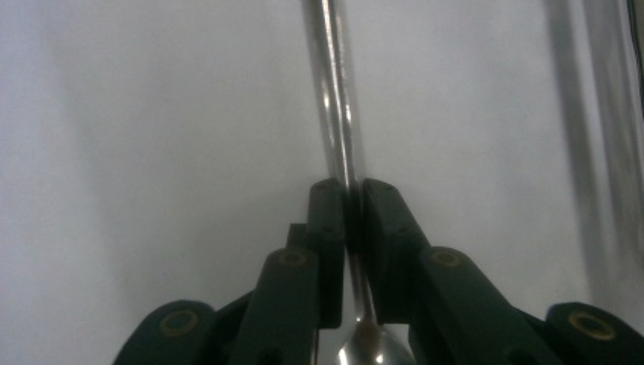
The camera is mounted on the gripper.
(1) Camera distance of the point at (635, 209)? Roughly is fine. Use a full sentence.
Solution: The image puts the point at (635, 209) at a depth of 0.11 m.
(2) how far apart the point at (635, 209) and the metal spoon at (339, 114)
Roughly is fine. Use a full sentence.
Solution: As the crow flies, the point at (635, 209) to the metal spoon at (339, 114) is 0.10 m.
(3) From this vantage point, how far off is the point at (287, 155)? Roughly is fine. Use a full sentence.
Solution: The point at (287, 155) has a depth from the camera of 0.11 m.
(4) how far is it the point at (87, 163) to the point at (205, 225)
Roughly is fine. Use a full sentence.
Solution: In the real scene, the point at (87, 163) and the point at (205, 225) are separated by 0.04 m, point to point.
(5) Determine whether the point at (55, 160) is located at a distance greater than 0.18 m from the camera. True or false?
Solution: false
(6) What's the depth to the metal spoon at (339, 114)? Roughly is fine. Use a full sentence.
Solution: The metal spoon at (339, 114) has a depth from the camera of 0.11 m.
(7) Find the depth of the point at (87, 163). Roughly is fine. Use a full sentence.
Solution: The depth of the point at (87, 163) is 0.11 m.
